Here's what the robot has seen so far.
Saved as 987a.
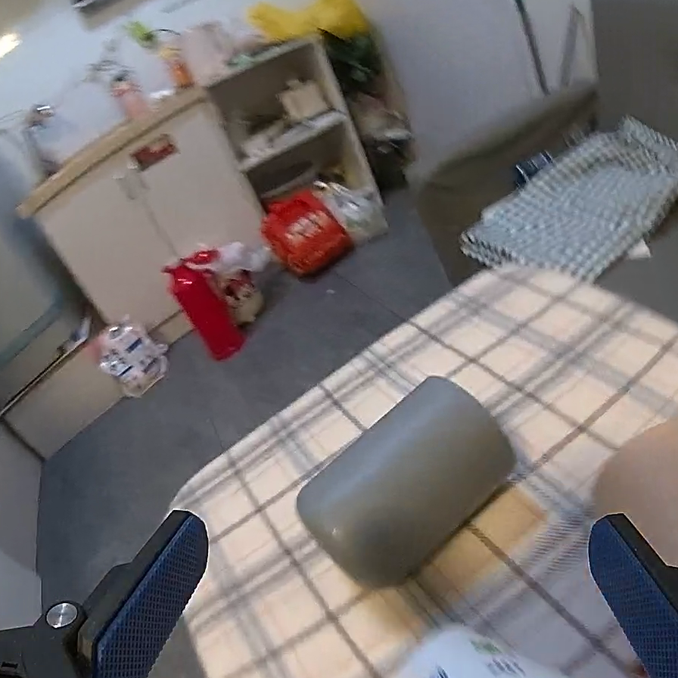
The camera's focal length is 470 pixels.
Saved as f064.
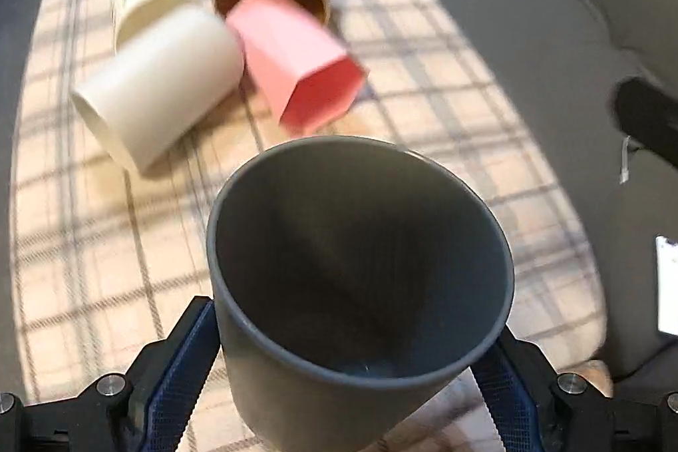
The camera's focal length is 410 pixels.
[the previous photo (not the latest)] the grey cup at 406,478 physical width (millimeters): 72
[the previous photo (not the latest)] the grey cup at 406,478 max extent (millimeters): 104
